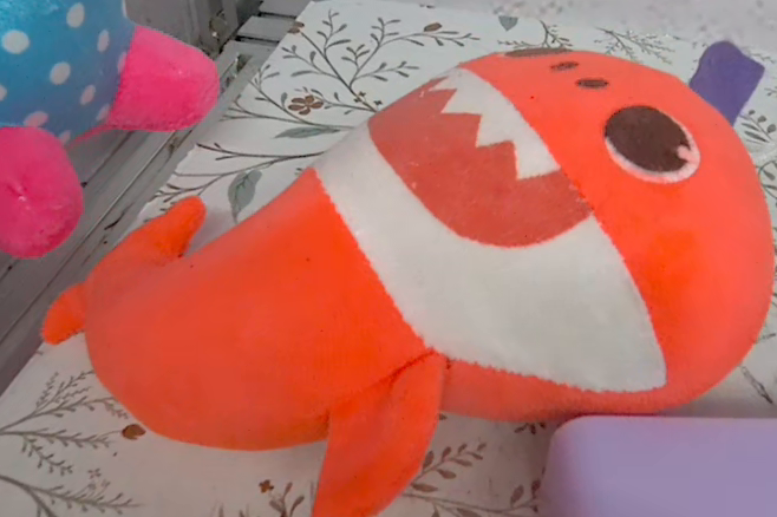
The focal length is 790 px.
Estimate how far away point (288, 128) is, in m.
0.348
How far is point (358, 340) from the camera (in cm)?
17.4
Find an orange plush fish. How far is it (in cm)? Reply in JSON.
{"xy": [514, 260], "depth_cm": 16.9}
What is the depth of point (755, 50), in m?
0.376
